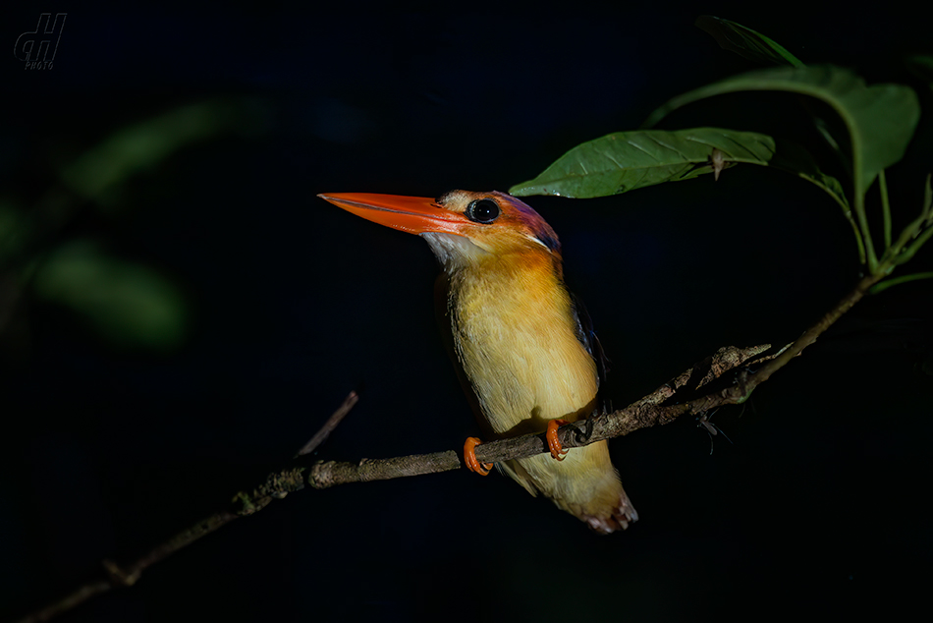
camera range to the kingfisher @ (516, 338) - 19.3 centimetres
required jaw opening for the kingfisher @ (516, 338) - 4.0 centimetres
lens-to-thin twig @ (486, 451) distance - 17.7 centimetres
